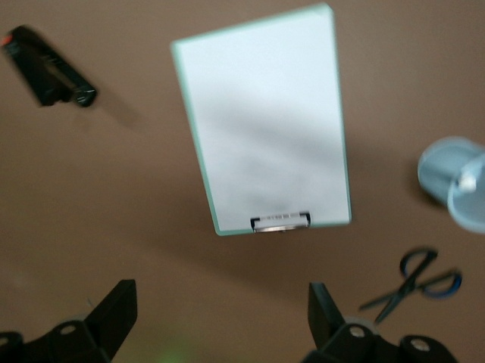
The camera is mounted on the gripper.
Input: Should a planner that only sees the left half of the picture be able to grasp the scissors?
Output: no
Input: Which side, left or right, should the arm veer to avoid clipping the scissors?
Output: left
